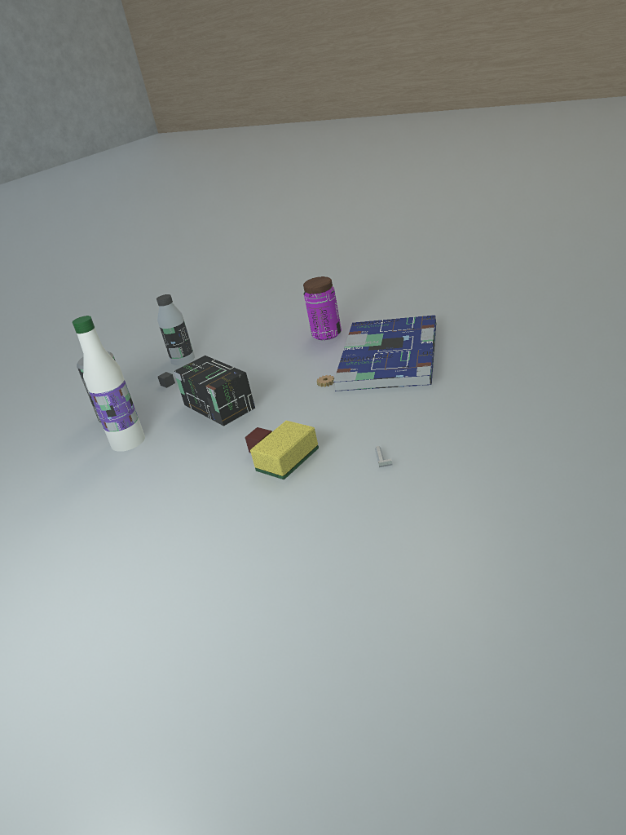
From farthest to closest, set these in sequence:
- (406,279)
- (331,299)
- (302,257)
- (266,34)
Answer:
(266,34) > (302,257) > (406,279) > (331,299)

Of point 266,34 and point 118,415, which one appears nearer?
point 118,415

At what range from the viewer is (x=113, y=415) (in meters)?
1.124

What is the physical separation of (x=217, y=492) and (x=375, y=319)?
1.973ft

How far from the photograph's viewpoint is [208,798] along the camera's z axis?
609 mm

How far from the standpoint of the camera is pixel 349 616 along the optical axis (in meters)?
0.760

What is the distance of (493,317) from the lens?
1.343 meters

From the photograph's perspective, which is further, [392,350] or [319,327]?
[319,327]

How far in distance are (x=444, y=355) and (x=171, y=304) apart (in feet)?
1.813

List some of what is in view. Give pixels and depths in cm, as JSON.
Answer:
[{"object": "sponge", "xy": [284, 449], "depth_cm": 99.9}, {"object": "gear", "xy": [325, 381], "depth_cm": 122.8}]

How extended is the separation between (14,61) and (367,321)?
12.671ft

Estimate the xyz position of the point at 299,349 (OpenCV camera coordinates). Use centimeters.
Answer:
(-2.7, -13.8, 138.0)

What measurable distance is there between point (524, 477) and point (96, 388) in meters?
0.670

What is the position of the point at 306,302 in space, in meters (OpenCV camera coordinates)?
(-0.012, -0.229, 1.363)

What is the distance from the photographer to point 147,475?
1.081 m

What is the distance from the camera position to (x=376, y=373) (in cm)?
119.4

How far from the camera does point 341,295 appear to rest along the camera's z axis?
1.591 metres

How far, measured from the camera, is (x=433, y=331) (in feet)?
4.248
